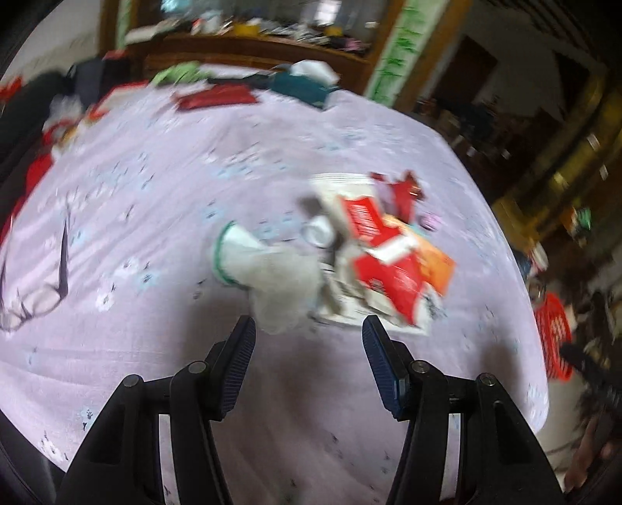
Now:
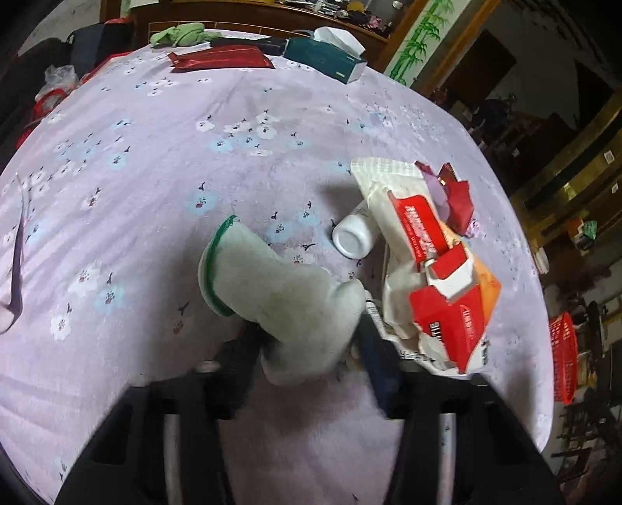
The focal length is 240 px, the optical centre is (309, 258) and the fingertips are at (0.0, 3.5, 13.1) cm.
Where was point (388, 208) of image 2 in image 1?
[339, 207]
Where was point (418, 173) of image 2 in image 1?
[368, 180]
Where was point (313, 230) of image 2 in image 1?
[293, 229]
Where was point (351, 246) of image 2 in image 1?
[320, 238]
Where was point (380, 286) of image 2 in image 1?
[335, 260]
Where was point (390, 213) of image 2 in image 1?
[340, 210]
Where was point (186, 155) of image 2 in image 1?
[197, 182]
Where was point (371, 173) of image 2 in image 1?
[328, 185]
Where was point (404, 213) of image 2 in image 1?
[351, 209]
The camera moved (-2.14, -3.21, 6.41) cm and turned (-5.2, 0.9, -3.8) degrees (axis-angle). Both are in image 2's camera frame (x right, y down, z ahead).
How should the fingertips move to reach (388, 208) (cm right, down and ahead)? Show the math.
Match in image 1: (339, 207)
Lens distortion: too large to triangulate
Depth by eye ≈ 13.8 cm
Right of the camera ≈ 4.8 cm
Down from the camera ≈ -3.0 cm
Offset = (right, down, depth) - fingertips = (4.8, -3.0, 13.8) - (0.0, 3.5, 13.1) = (4.8, -6.5, 0.7) cm
If I closed now, would that point be between the fingertips? no
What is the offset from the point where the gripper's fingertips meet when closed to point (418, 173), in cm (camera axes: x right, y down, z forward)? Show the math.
Match in image 1: (368, 180)
Lens distortion: too large to triangulate
Depth by eye ≈ 16.7 cm
Right of the camera ≈ 8.6 cm
Down from the camera ≈ -6.8 cm
Offset = (right, down, depth) - fingertips = (8.6, -6.8, 16.7) - (0.0, 3.5, 13.1) = (8.6, -10.3, 3.6) cm
If I closed now, would that point be between the fingertips? no
